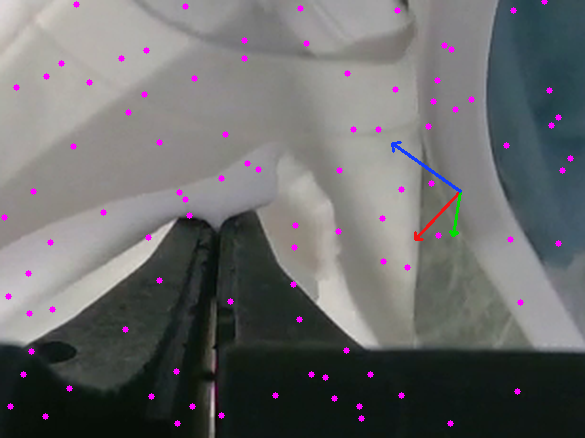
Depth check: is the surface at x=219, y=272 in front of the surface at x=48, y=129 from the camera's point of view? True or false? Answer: True.
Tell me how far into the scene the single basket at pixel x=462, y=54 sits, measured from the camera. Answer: 12.1 centimetres.
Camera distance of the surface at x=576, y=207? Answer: 20.1 centimetres.
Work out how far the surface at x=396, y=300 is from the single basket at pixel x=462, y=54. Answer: 14.8 centimetres.
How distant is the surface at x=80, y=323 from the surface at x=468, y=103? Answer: 7.4 centimetres.
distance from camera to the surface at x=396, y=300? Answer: 25.9 centimetres.
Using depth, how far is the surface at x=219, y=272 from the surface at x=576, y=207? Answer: 12.6 centimetres.
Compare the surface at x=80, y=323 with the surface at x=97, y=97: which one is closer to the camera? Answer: The surface at x=80, y=323.
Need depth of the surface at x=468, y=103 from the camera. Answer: 12.6 centimetres.
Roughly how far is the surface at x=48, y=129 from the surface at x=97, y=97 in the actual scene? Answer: 1.7 centimetres.
